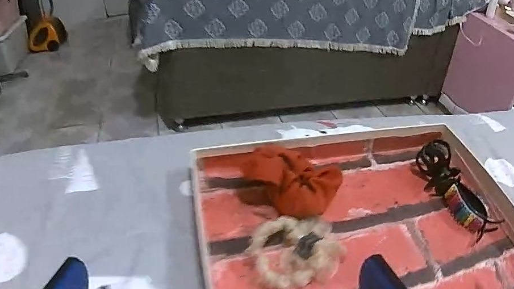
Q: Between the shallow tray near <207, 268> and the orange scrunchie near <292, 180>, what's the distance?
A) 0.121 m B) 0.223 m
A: A) 0.121 m
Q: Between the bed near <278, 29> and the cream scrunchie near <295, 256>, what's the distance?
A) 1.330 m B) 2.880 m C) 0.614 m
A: A) 1.330 m
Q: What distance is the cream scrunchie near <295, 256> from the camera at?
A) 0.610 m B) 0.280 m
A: B) 0.280 m
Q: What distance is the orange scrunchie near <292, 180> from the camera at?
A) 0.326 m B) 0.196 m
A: A) 0.326 m
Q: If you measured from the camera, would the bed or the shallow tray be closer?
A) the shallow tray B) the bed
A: A) the shallow tray
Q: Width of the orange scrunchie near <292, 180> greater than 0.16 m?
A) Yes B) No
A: B) No
